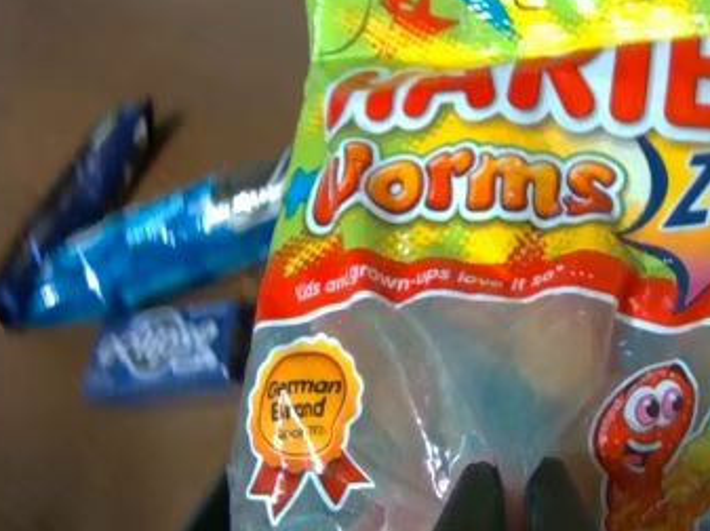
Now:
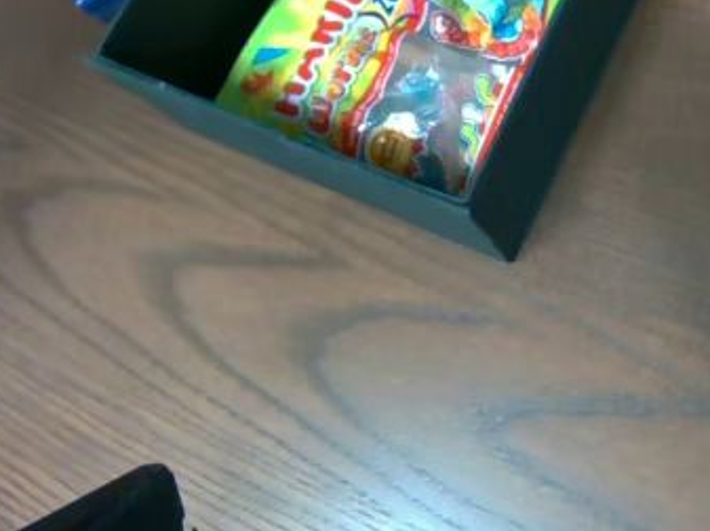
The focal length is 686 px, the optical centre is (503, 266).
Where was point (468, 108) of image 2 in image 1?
out of view
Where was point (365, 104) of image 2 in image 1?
out of view
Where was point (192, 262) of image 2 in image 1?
out of view
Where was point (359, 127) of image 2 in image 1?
out of view
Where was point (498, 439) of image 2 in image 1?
out of view
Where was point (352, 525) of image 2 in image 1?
out of view
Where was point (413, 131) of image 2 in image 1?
out of view
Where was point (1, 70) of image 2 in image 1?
out of view
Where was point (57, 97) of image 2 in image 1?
out of view
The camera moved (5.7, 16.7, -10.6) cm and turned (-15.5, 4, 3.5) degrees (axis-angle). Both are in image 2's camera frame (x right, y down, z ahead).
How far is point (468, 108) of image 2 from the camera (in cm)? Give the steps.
Match in image 1: out of view, so can't triangulate
Depth ≈ 31.5 cm
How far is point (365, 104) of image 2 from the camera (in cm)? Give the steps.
Match in image 1: out of view, so can't triangulate
Depth ≈ 33.7 cm
